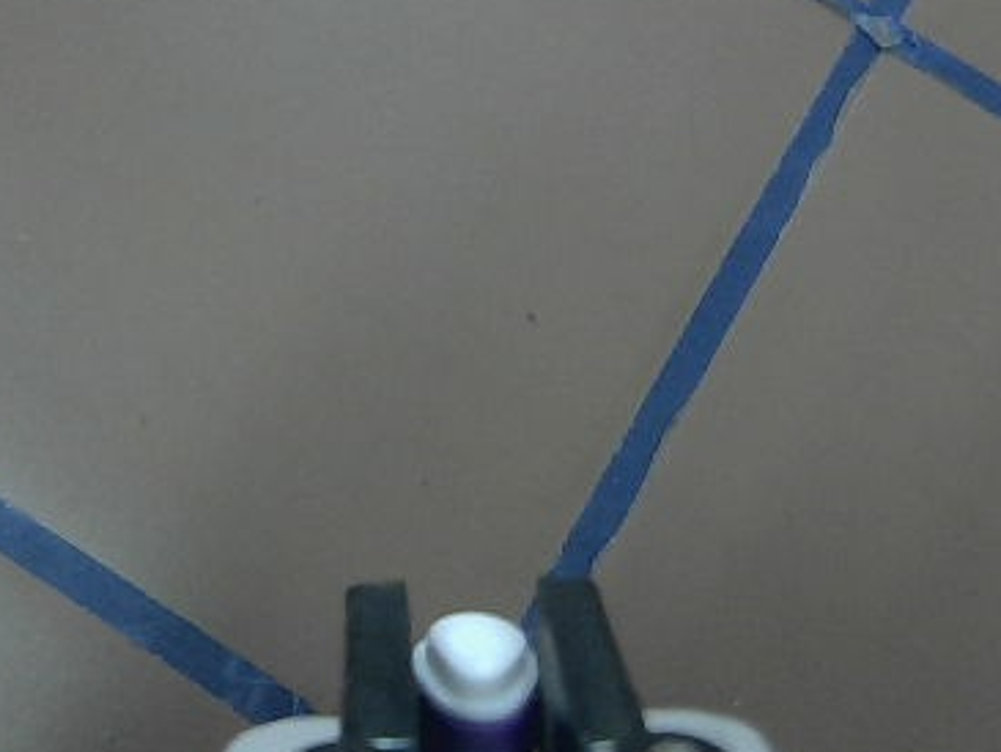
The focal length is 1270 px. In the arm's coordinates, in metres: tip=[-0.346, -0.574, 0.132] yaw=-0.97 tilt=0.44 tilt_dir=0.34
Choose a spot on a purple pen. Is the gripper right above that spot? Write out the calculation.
Purple pen: at (470, 660)
Where the gripper would land: (470, 660)
Gap right in the image: about -0.004 m
Gap up in the image: about 0.001 m
Image right, in the arm's axes = (cos(yaw), sin(yaw)) = (cos(-0.97), sin(-0.97)) = (0.565, -0.825)
Image up, in the arm's axes = (-sin(yaw), cos(yaw)) = (0.825, 0.565)
Move = gap right * image right + gap up * image up = -0.004 * (0.565, -0.825) + 0.001 * (0.825, 0.565) = (-0.001, 0.004) m
Goal = tip + move = (-0.346, -0.574) + (-0.001, 0.004) = (-0.347, -0.570) m
Distance to move = sqrt((-0.001)^2 + 0.004^2) = 0.004 m
Lined up (within 0.02 m)? 0.004 < 0.02, so yes
